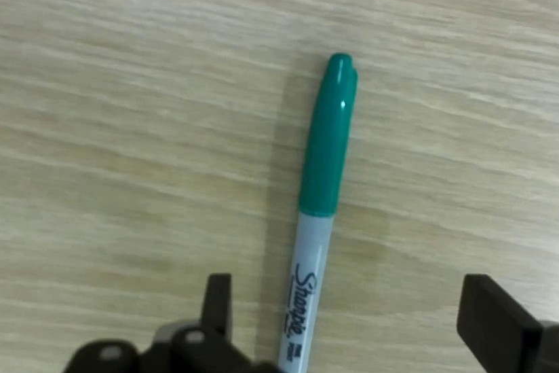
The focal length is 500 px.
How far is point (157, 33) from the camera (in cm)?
15.0
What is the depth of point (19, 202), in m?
0.164
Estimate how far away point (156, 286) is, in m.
0.177
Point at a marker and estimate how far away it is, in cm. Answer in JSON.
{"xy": [334, 101], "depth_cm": 15.2}
